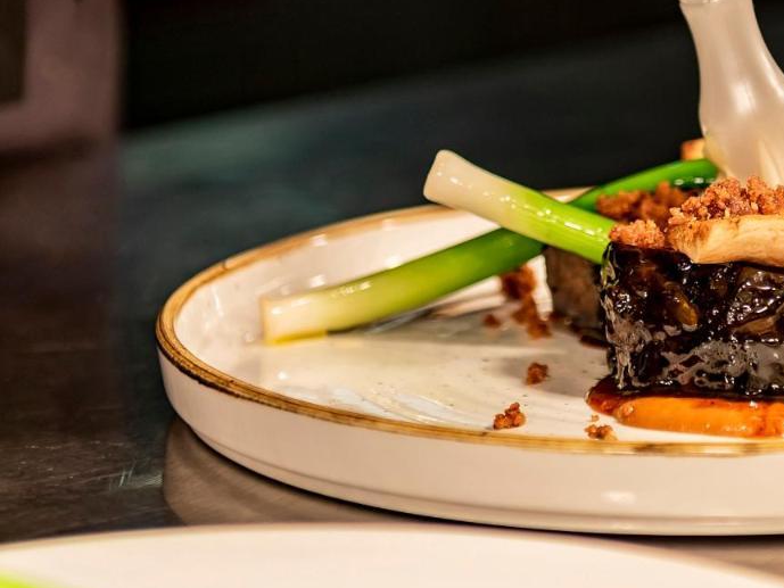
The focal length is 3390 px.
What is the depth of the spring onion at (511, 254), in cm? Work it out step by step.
Endpoints: (262, 329), (715, 174)
Real size ≈ 13.2 cm
Size in the image = √((715 - 262)² + (329 - 174)²) = 479 px
Distance = focal length × real size / size in the image = 3390 × 13.2 / 479 = 93.4 cm
